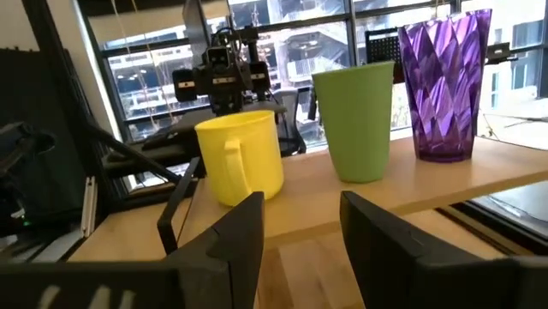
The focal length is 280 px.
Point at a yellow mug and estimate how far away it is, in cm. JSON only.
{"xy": [238, 136], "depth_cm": 26.3}
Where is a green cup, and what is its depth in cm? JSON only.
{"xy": [354, 88], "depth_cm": 26.8}
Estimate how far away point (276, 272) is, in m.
0.412
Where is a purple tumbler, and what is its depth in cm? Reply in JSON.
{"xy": [443, 42], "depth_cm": 29.0}
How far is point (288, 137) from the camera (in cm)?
299.6
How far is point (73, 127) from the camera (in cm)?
65.7
